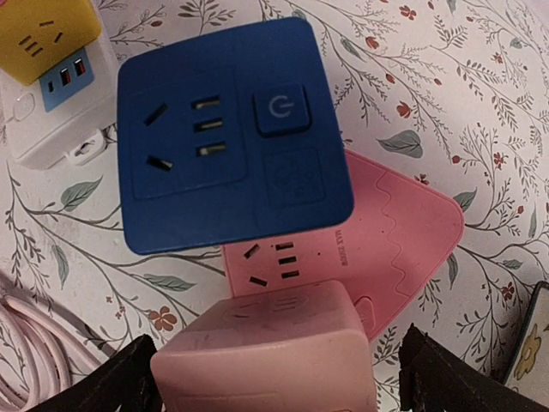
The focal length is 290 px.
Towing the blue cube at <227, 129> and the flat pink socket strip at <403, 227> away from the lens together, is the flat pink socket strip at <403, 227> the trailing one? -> no
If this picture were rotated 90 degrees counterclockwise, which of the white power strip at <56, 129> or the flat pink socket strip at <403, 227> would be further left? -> the white power strip
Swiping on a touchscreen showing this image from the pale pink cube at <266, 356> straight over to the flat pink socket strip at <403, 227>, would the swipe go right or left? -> right
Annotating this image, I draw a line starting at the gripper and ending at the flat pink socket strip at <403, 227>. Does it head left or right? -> right
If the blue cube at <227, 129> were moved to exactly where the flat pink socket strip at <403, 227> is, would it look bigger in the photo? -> no
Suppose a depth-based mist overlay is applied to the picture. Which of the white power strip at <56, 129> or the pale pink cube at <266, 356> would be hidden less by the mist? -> the pale pink cube
